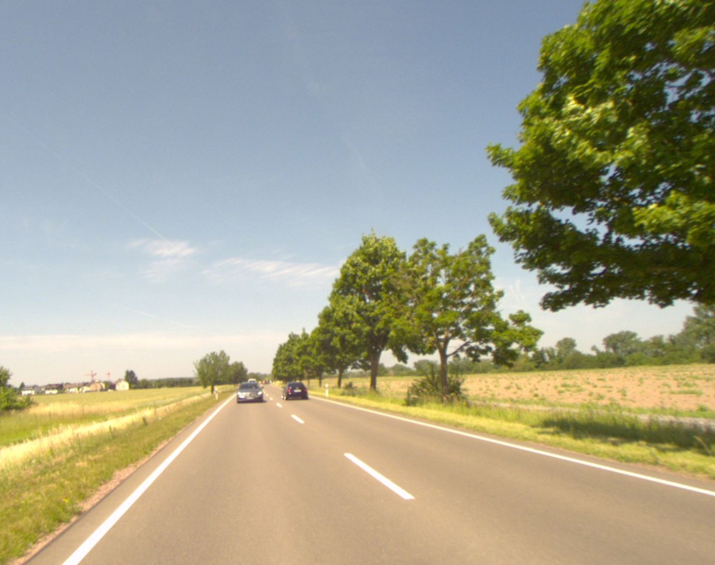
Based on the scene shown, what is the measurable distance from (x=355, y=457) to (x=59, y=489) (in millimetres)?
5805

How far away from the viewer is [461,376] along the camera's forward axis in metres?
29.6

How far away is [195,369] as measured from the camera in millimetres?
74108

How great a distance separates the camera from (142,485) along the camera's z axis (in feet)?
24.7

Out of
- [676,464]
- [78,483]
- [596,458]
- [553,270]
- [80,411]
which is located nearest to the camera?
[78,483]

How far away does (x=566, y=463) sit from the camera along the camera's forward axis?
32.9 feet

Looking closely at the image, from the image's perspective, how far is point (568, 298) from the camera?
13.8 metres

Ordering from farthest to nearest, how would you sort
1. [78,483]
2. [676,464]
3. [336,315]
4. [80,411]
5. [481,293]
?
[80,411]
[336,315]
[481,293]
[676,464]
[78,483]

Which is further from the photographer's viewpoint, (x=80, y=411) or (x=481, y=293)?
(x=80, y=411)

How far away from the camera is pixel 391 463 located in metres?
9.94

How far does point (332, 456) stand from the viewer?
10.7 meters

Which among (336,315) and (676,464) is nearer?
(676,464)

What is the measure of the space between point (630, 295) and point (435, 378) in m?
15.8

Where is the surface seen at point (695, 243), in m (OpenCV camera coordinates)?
(5.45, -0.50, 10.48)

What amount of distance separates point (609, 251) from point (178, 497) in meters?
9.62

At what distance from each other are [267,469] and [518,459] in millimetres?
4820

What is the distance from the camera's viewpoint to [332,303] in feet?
131

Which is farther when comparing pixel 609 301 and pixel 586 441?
pixel 609 301

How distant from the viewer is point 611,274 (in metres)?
12.5

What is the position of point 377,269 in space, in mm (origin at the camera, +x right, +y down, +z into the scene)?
(1003, -784, 39765)

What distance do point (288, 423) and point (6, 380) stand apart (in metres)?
41.8

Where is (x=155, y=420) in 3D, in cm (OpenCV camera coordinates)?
(-882, 585, 2103)

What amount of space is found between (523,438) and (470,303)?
15427 millimetres
